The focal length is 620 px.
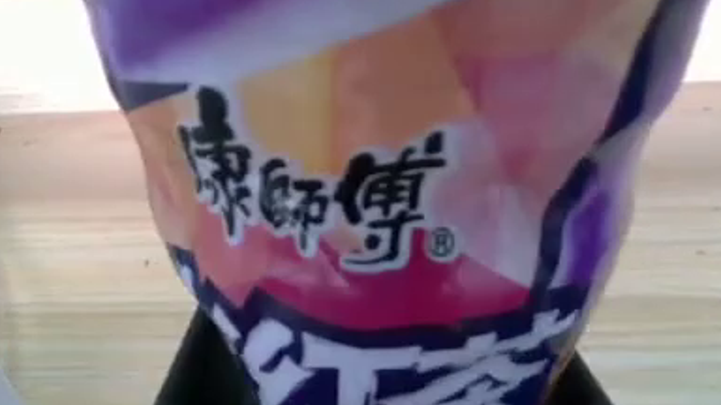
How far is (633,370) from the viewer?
0.713ft

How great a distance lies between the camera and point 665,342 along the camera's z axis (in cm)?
23.0

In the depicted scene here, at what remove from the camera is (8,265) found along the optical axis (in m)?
0.286

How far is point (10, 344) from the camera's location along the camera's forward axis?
0.242 metres

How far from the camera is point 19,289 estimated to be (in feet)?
0.887

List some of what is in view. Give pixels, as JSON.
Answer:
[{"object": "label", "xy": [404, 201]}]

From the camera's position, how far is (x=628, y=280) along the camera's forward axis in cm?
26.0
